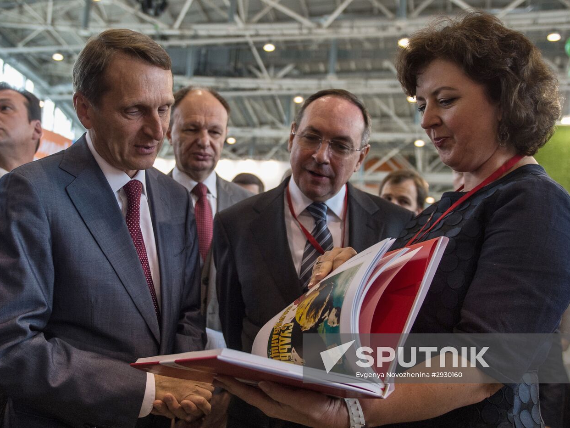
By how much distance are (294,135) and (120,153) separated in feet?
2.85

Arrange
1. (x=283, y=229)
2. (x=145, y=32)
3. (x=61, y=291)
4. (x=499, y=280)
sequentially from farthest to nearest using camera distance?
(x=145, y=32), (x=283, y=229), (x=61, y=291), (x=499, y=280)

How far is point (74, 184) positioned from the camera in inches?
65.7

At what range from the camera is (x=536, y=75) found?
1.50 m

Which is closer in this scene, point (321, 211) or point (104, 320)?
point (104, 320)

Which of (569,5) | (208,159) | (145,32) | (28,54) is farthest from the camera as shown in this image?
(28,54)

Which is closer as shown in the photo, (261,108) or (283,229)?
(283,229)

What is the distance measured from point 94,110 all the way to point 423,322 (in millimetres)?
1202

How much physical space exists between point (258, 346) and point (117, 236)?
590 millimetres

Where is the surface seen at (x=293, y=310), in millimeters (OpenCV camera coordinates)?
(21, 240, 1368)

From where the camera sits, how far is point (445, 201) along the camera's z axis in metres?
1.64

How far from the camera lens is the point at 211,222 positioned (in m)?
3.12

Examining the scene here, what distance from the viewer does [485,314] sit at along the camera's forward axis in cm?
124

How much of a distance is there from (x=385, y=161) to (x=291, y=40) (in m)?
6.79

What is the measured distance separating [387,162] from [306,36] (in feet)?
34.1

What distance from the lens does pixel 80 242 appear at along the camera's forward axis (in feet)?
5.30

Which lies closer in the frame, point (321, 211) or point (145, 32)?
point (321, 211)

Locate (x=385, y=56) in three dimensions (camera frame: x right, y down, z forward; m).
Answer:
(2.26, -3.51, 12.25)

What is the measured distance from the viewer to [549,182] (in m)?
1.35

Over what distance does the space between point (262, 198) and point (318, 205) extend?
0.25 meters

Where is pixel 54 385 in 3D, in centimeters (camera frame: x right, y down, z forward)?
(-61, 45, 144)

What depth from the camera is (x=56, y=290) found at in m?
1.58

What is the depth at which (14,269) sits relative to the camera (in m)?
1.47
